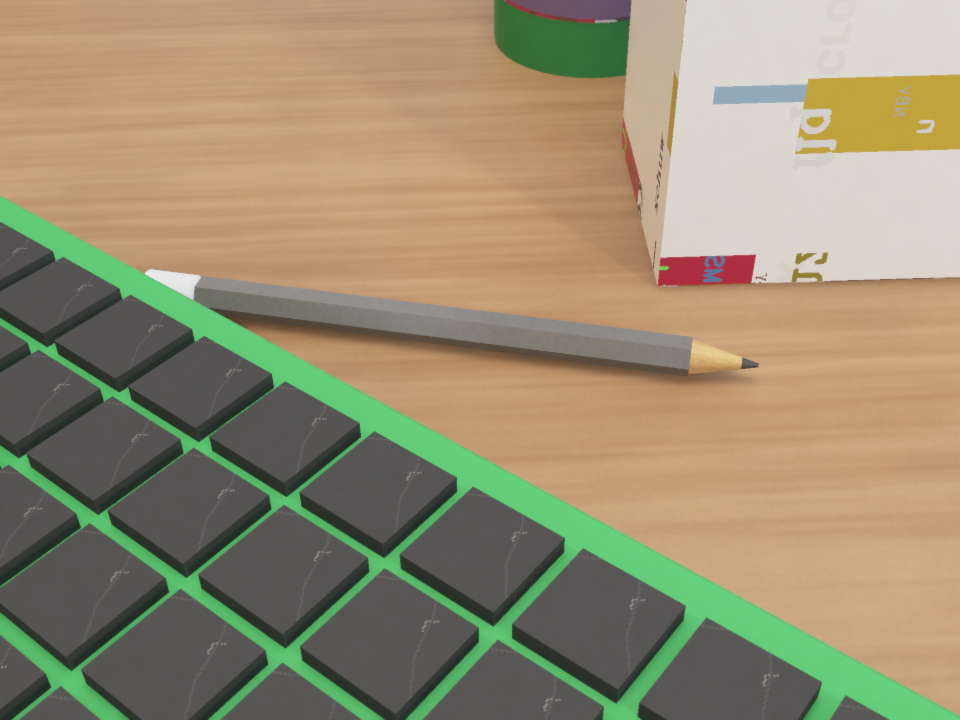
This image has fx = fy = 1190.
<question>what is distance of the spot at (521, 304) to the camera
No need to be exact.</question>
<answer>9 inches</answer>
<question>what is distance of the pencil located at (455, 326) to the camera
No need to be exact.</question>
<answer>9 inches</answer>
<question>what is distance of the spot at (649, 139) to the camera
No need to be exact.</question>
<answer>9 inches</answer>
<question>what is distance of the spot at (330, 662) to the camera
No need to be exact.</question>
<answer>6 inches</answer>
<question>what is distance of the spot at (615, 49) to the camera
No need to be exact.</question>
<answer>12 inches</answer>
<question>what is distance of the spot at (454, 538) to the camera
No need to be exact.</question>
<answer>6 inches</answer>
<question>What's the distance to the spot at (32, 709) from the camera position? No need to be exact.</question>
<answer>6 inches</answer>
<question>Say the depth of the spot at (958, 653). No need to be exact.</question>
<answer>7 inches</answer>
